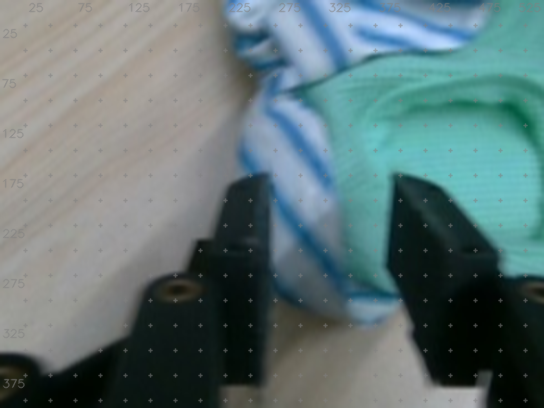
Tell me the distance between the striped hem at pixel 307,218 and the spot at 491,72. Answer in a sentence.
A string stretched from the striped hem at pixel 307,218 to the spot at 491,72 would measure 3.2 in.
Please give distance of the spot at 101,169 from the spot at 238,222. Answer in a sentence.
As the crow flies, the spot at 101,169 to the spot at 238,222 is 3.0 in.
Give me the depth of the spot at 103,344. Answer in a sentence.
The spot at 103,344 has a depth from the camera of 5.0 in.
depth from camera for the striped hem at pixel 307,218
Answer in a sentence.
Measured from the camera, the striped hem at pixel 307,218 is 4.4 in away.
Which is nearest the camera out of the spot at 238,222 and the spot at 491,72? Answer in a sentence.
Between the spot at 238,222 and the spot at 491,72, the one more in the foreground is the spot at 238,222.
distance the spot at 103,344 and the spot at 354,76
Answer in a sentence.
The estimated distance from the spot at 354,76 to the spot at 103,344 is 4.0 in.
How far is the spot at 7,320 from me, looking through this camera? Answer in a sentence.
In camera coordinates, the spot at 7,320 has a depth of 5.1 in.
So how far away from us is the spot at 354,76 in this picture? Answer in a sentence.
The spot at 354,76 lies at roughly 5.6 in from the camera.
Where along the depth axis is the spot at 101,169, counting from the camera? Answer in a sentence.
The distance between the camera and the spot at 101,169 comes out to 5.6 in.
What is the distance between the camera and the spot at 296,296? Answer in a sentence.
From where the picture was taken, the spot at 296,296 is about 5.0 in away.
